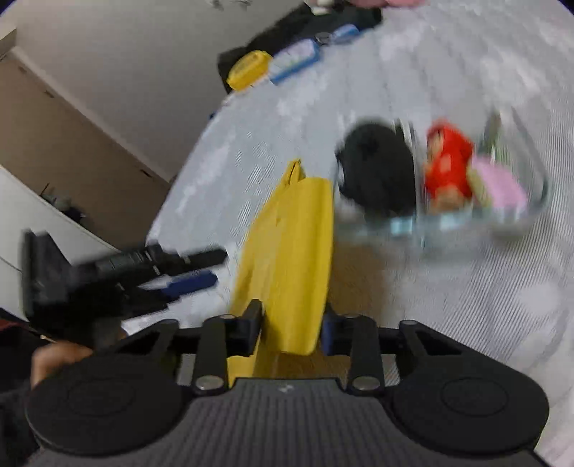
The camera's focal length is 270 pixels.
Tell me the distance from the viewpoint to point 238,344. (in cm) Use a full sentence.
Answer:
The distance from the camera to point 238,344 comes out to 9.5 cm.
Estimate how far from the lens point 353,373 is. (in cm) Tell me briefly.
Answer:
The z-distance from the camera to point 353,373 is 6.2 cm.
Which of point 325,144 and point 365,329 is at the greater distance from the camera? Use a full sentence.
Answer:
Of point 325,144 and point 365,329, the one sitting further away is point 325,144.
How far off is point 171,134 from point 272,58 (cm)? Use a full sentence.
Answer:
Measured point to point, point 272,58 and point 171,134 are 137.9 cm apart.
